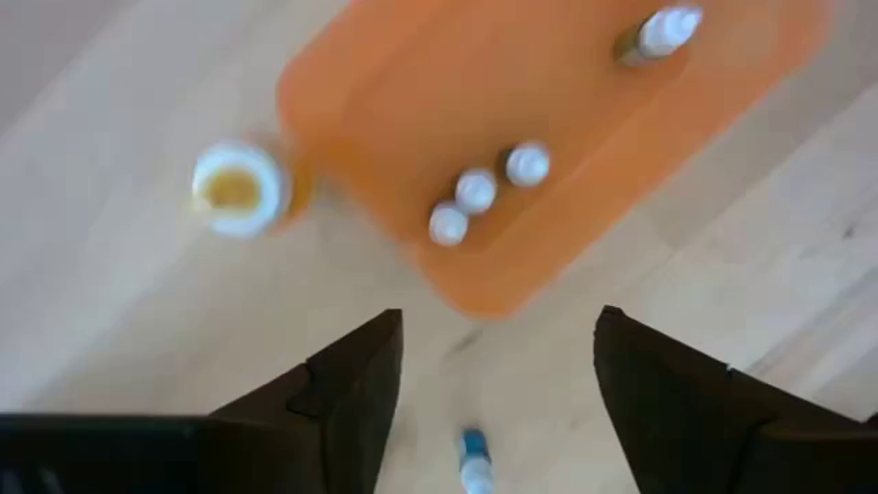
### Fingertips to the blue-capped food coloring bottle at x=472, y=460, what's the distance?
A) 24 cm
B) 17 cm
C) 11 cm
B

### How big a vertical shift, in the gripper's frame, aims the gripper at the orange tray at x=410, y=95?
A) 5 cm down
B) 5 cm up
B

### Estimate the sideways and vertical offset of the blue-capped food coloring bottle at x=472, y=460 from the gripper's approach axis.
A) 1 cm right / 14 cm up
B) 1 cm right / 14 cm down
B

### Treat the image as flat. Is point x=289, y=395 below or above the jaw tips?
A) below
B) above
A

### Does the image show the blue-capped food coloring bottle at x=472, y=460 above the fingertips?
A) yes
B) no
B

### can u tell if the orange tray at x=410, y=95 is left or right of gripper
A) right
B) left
B

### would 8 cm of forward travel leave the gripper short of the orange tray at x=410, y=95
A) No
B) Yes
B

